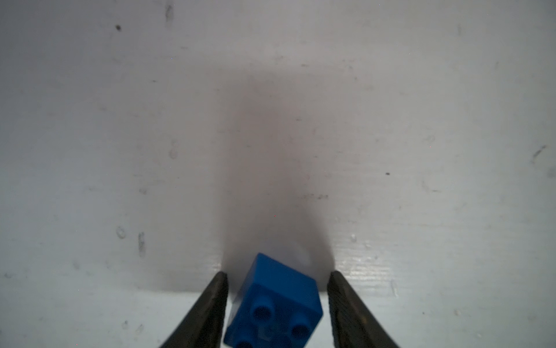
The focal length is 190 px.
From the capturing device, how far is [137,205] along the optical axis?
0.294 ft

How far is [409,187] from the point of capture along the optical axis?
85 millimetres

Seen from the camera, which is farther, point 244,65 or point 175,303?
point 175,303

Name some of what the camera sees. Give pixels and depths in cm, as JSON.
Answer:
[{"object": "blue cube brick", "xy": [276, 301], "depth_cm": 7.6}]

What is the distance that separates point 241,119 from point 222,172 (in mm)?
24

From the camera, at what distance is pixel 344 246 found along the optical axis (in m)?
0.092

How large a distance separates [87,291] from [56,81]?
93 mm

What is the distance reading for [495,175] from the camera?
83mm

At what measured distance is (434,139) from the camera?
0.265ft

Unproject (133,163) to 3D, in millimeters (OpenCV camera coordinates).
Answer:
(-63, -3, 86)

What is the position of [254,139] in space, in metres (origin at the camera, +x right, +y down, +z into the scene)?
(-0.010, -0.012, 0.083)

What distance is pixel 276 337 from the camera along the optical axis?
0.078 metres

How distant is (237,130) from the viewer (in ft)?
0.272

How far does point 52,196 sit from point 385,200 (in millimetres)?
151

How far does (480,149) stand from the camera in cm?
8.1
